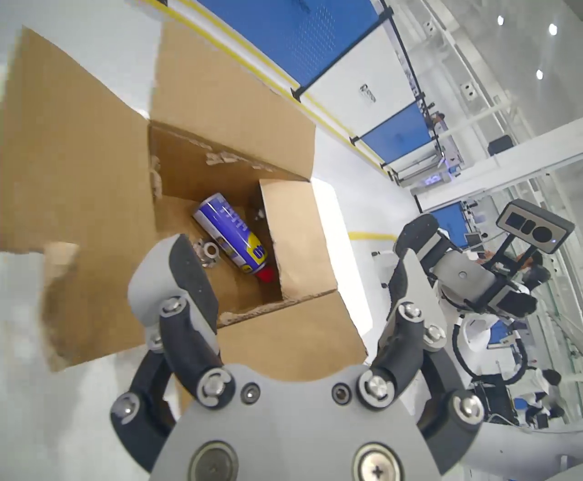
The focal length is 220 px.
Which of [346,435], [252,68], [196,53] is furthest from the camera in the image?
[252,68]

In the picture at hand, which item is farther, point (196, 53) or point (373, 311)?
point (373, 311)

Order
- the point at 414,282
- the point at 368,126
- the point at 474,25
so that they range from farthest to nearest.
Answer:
the point at 474,25 → the point at 368,126 → the point at 414,282

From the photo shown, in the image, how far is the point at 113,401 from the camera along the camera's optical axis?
0.816 feet

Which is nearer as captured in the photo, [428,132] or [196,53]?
[196,53]

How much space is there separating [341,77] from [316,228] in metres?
2.691

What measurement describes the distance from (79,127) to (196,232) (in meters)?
0.267

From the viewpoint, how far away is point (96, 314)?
12.8cm

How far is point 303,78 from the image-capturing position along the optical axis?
2.313 metres

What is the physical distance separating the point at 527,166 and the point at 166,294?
21.412 ft

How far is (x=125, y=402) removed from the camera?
65 mm

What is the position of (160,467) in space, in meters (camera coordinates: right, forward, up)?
(-0.031, 0.044, -0.051)

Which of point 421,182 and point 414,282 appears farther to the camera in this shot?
point 421,182

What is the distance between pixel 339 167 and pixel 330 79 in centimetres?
101.8

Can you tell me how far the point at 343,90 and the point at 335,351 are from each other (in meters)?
3.013

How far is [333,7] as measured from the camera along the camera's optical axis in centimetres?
165.2

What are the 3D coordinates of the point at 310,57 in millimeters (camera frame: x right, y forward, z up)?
(120, 2080, 1807)

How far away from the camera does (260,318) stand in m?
0.256

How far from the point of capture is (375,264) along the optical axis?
2670 millimetres

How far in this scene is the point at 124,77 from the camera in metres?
1.041

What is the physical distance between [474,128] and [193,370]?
22.617 ft

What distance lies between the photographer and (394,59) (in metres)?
2.221

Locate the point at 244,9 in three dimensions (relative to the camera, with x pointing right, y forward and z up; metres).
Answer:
(-0.423, 1.596, 1.817)
